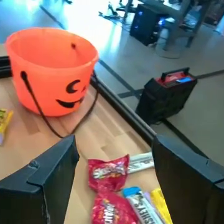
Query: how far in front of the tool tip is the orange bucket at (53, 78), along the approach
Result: 239 millimeters
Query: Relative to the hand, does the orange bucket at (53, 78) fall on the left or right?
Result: left
